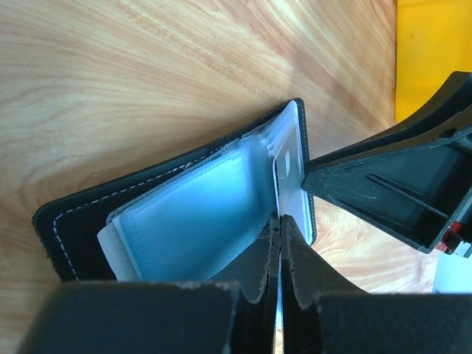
Prompt: Is the gripper located right or left of the stitched black cover at (69, 219) in the camera view?
Response: right

Prompt: To reach the card holder at (181, 214), does the stitched black cover at (69, 219) need to go left or right, judging by the image?
Response: right

Prompt: Is the gripper's fingertip position past the yellow bin at (448, 32) after moving 29 centimeters forward?
Response: yes

Prompt: Quick one: is the stitched black cover at (69, 219) closer to the lens than the yellow bin at (448, 32), or farther?
Response: closer

Prompt: The stitched black cover at (69, 219): which way does the yellow bin at (448, 32) have to move to get there, right or left?
Response: left

